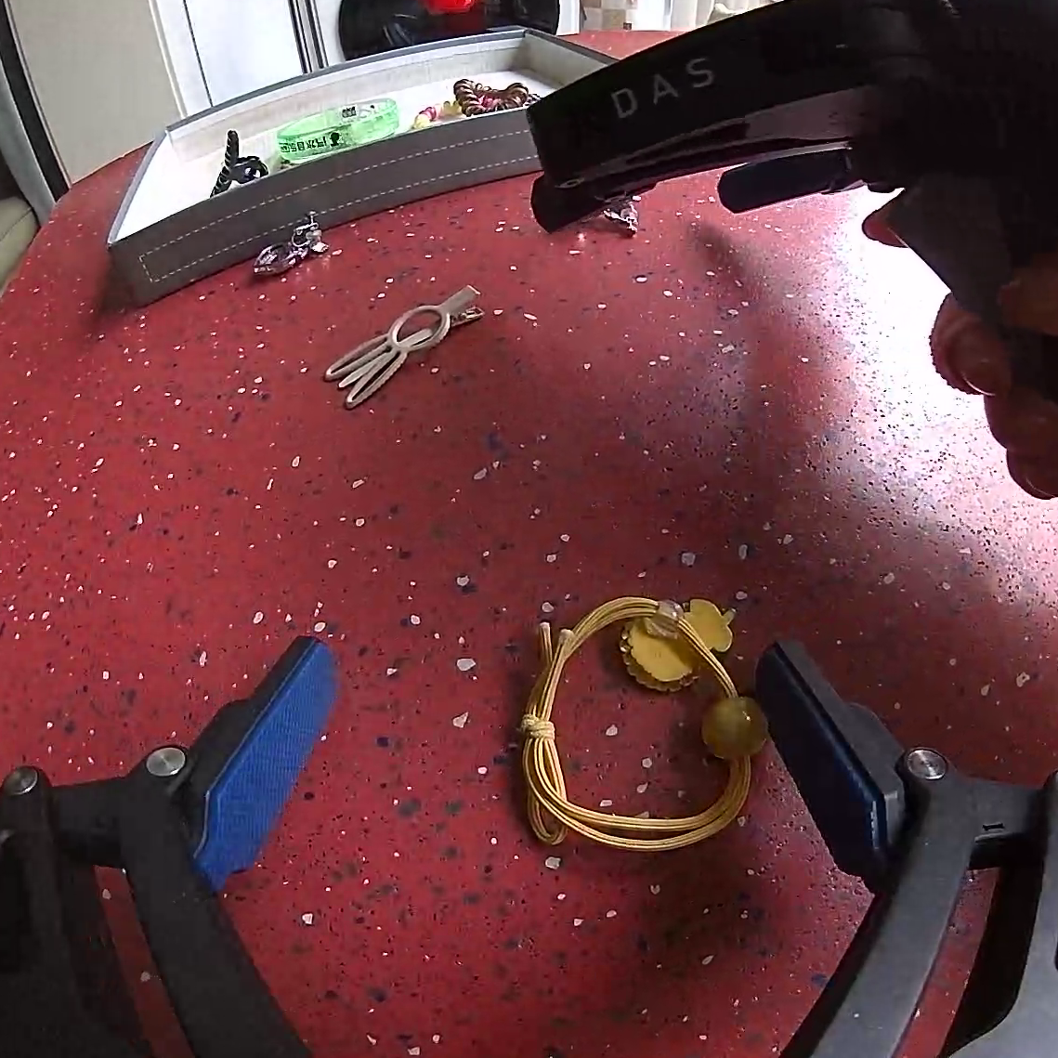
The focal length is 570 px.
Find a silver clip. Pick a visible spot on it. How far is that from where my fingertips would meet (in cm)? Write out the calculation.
Where the fingertips would meet: at (542, 635), depth ≈ 13.1 cm
Silver clip: at (359, 372), depth ≈ 17.1 cm
Forward = object depth - fingertip depth = 17.1 - 13.1 = 4.0 cm
Right of the fingertips ≈ -5.8 cm
Down from the fingertips ≈ -7.1 cm
Straight-line distance = √(forward² + right² + down²) = √(4.0² + (-5.8)² + (-7.1)²) = 10.0 cm
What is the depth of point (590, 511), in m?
0.14
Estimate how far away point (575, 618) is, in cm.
12.7
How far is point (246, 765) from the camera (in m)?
0.07
